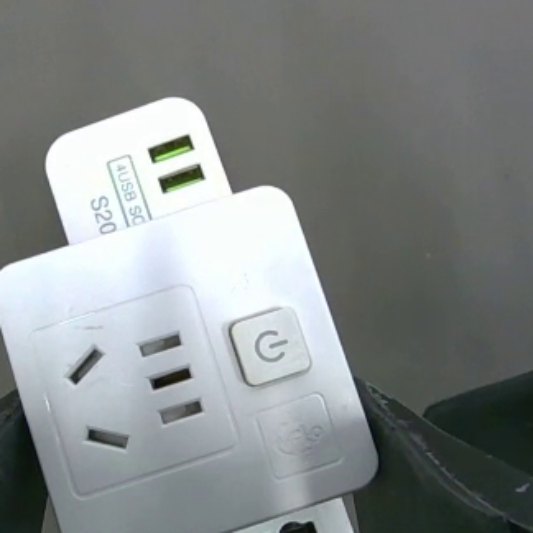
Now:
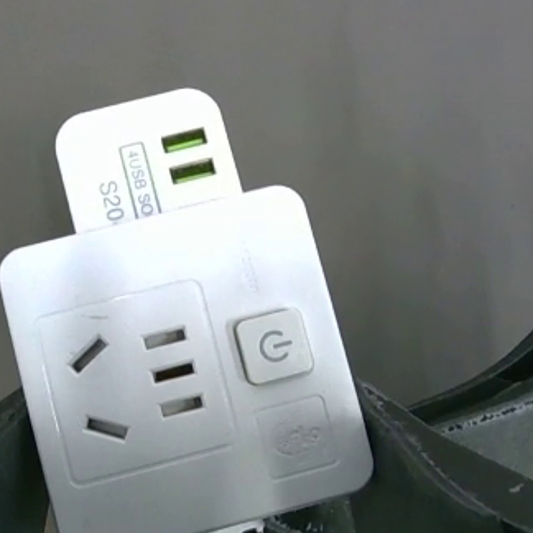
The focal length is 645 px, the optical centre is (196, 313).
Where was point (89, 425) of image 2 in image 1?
moved
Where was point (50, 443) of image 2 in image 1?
moved
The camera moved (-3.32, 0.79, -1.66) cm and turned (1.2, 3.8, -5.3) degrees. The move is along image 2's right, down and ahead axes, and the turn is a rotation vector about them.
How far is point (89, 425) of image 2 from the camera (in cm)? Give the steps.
In image 1: it moved, so can't triangulate
Depth by eye ≈ 11.6 cm
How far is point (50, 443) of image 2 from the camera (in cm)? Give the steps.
In image 1: it moved, so can't triangulate
Depth by eye ≈ 11.5 cm
